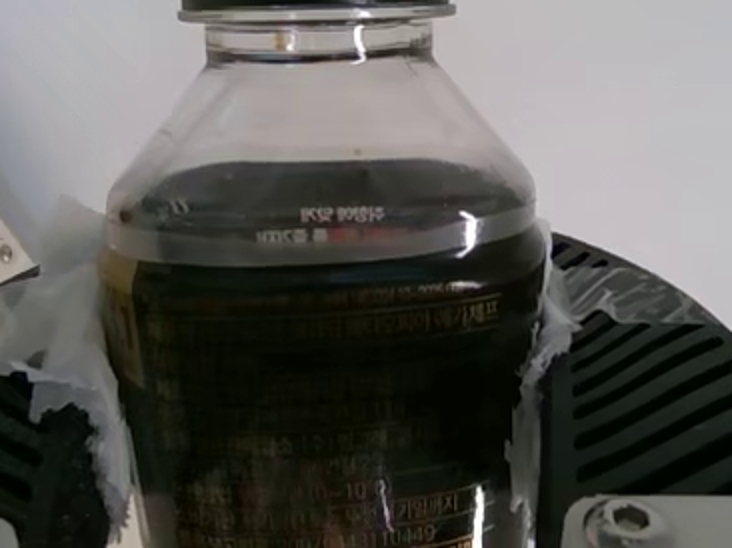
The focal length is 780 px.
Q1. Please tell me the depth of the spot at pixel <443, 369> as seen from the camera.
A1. Approximately 9.2 cm.

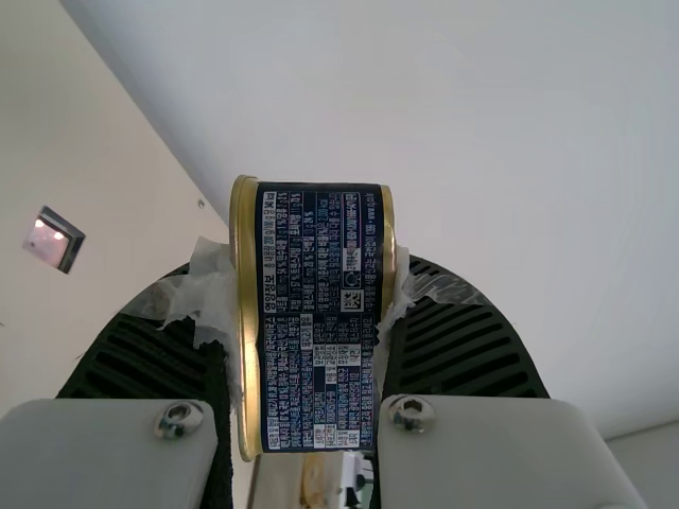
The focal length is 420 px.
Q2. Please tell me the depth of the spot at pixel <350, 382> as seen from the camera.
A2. Approximately 11.9 cm.

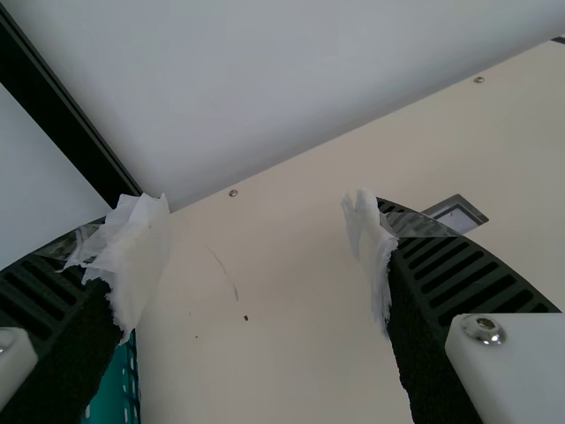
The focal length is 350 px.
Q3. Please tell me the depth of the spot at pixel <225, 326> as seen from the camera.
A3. Approximately 38.3 cm.

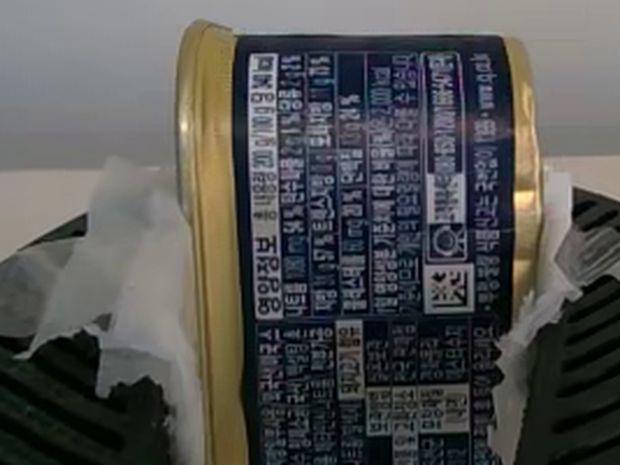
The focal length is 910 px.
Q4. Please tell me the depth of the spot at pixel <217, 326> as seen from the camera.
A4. Approximately 11.5 cm.

